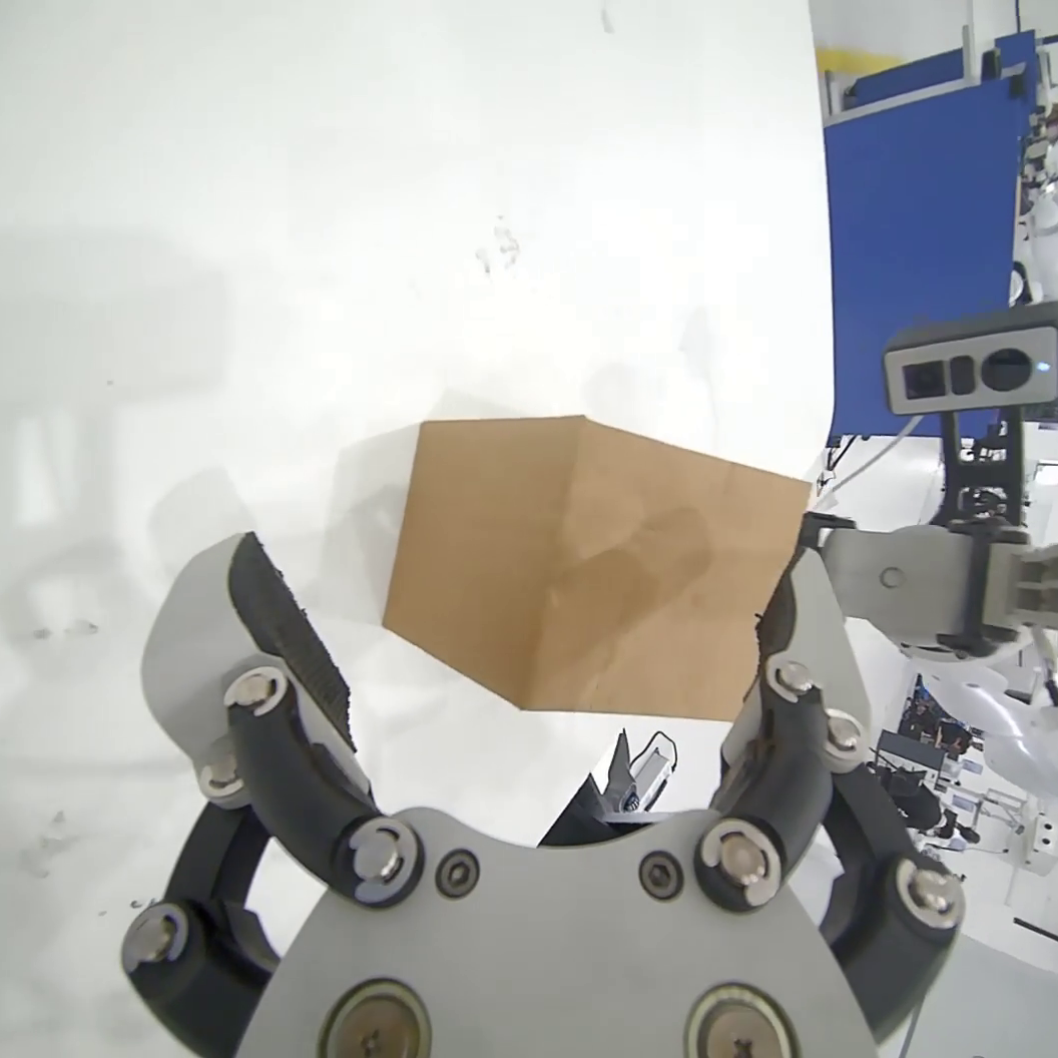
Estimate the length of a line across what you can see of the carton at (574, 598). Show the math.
Physical size ~ 7.9 cm
Opposite edges: (542, 711), (623, 430)
Apparent size = sqrt((623 - 542)**2 + (711 - 430)**2) = 292 px
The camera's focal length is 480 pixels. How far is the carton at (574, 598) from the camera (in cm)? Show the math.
Depth = focal length * physical size / apparent size = 480 * 7.9 / 292 = 13.0 cm
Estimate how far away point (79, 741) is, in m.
0.119
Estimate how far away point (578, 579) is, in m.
0.129
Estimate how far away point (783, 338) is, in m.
0.399
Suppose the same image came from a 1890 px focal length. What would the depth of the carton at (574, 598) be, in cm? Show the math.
Depth = focal length * physical size / apparent size = 1890 * 7.9 / 292 = 51.1 cm
